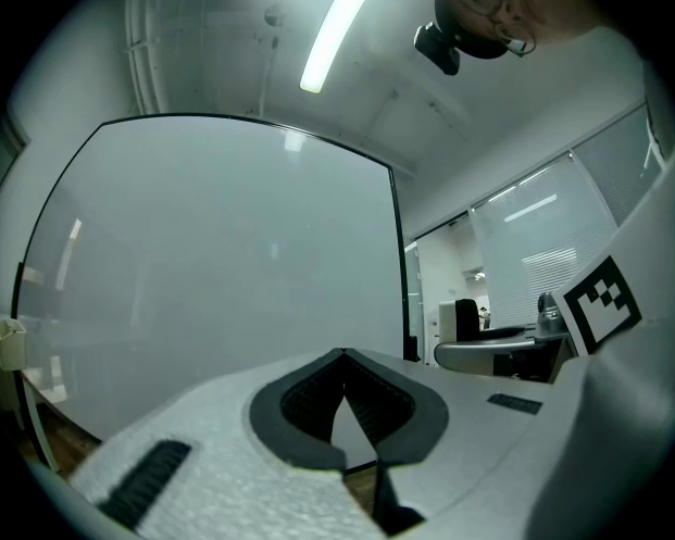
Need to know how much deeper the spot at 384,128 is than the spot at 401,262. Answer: 4.8 feet
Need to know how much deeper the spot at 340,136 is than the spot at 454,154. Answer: 1.2 feet
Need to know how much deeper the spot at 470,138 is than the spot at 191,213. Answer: 4.0 feet
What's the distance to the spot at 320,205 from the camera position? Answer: 1.2 feet
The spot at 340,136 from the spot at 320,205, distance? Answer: 8.2 feet
